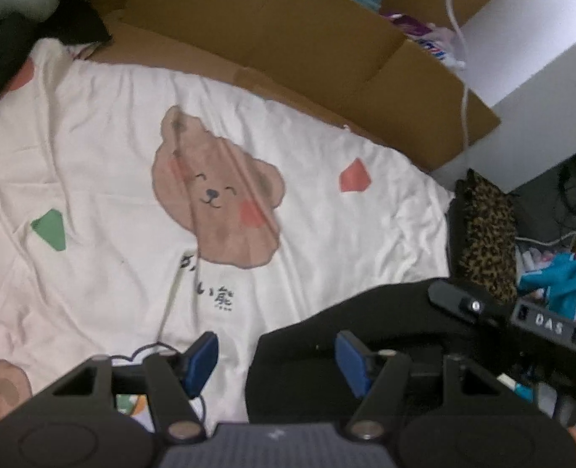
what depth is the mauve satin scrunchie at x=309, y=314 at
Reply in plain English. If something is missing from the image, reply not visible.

not visible

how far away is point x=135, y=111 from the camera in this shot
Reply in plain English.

The camera is 36.3 cm from point x=135, y=111.

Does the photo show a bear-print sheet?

yep

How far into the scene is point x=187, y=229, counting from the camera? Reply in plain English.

33.4 cm from the camera.

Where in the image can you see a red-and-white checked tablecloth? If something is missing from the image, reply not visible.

not visible

